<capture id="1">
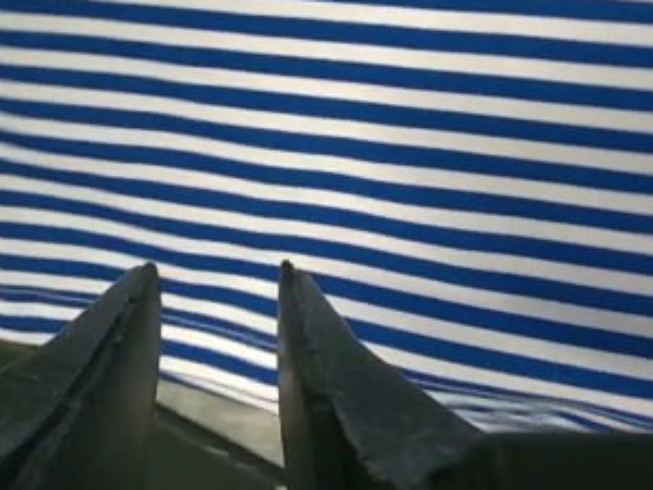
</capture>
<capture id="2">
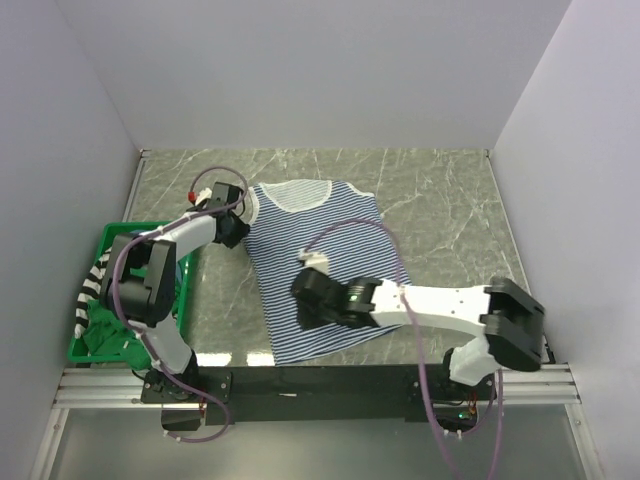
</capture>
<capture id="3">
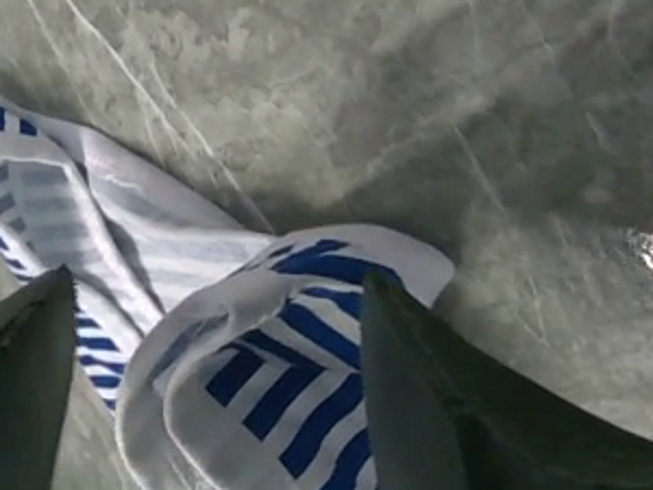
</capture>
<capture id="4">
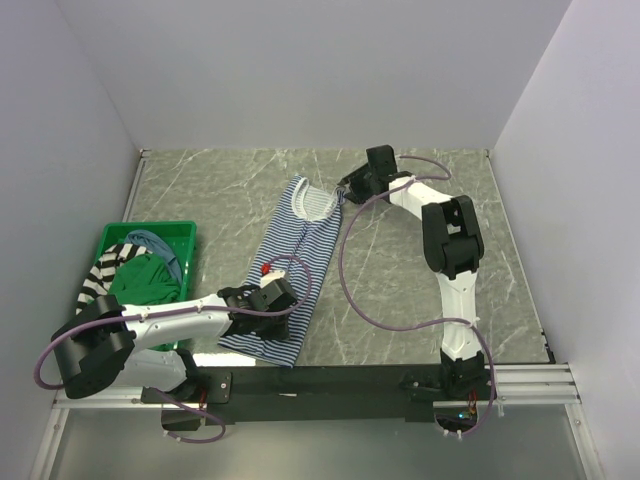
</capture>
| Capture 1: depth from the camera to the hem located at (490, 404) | 23.5 cm |
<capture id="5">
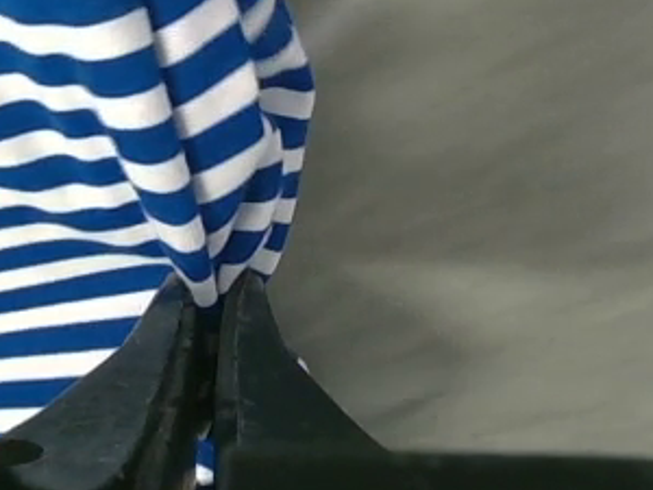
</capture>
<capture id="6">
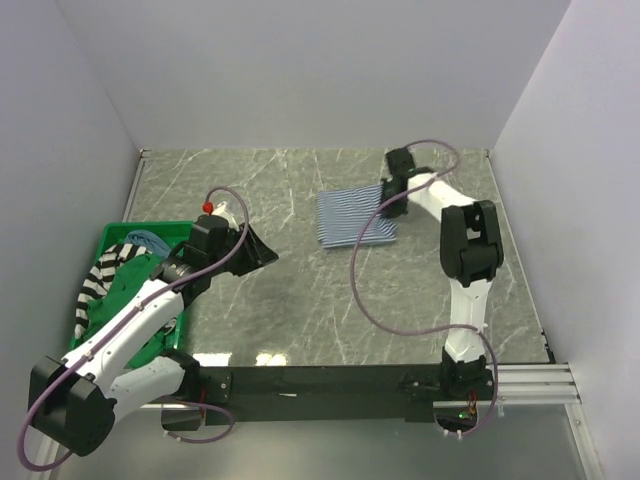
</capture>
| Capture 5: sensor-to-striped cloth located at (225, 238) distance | 13.4 cm |
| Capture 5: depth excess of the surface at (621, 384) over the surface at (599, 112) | 2.7 cm |
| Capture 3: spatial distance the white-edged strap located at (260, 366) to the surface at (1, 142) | 12.2 cm |
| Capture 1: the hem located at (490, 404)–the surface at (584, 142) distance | 7.4 cm |
